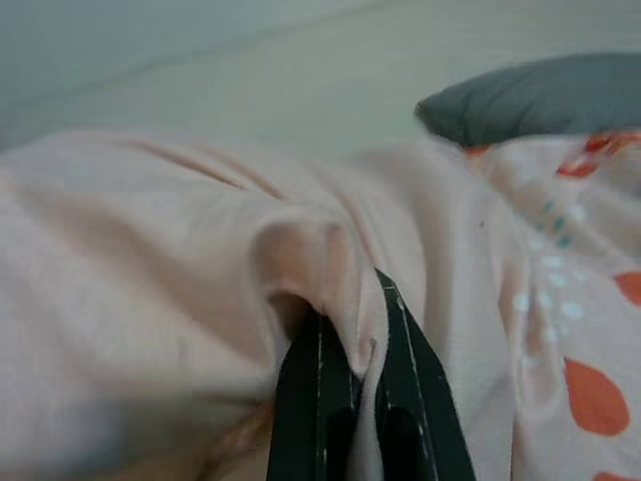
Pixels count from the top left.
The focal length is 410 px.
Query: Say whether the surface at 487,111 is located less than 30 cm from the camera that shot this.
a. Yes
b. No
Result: b. No
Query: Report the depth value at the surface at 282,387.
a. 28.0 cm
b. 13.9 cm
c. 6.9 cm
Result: c. 6.9 cm
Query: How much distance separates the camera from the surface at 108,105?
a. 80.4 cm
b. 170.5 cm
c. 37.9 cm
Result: a. 80.4 cm
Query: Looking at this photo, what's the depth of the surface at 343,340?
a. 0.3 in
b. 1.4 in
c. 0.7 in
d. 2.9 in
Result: d. 2.9 in
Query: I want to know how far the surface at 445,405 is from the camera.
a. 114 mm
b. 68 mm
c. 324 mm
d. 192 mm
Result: b. 68 mm
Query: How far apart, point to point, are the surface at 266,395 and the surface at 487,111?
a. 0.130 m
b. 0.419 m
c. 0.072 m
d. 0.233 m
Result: b. 0.419 m
